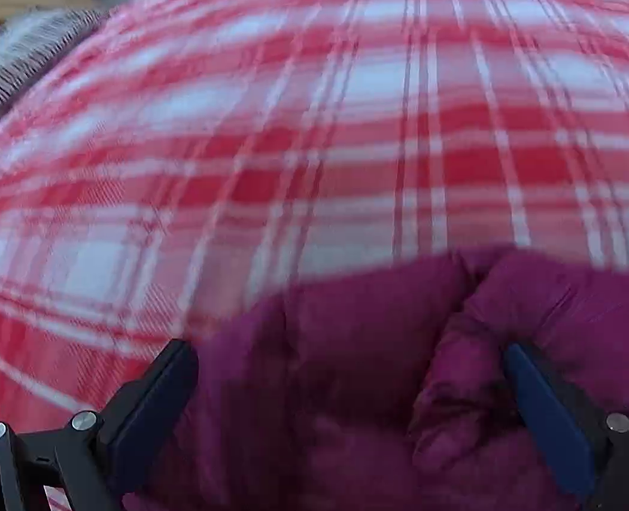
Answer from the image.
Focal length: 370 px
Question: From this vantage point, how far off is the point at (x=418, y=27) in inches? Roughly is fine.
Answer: 11

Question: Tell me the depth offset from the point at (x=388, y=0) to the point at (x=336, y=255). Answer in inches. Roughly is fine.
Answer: -7

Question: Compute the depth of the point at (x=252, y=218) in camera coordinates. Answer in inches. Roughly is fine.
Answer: 8

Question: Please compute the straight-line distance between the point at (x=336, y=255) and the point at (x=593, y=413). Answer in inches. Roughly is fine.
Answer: 5

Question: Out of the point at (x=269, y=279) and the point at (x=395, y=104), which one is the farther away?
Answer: point at (x=395, y=104)

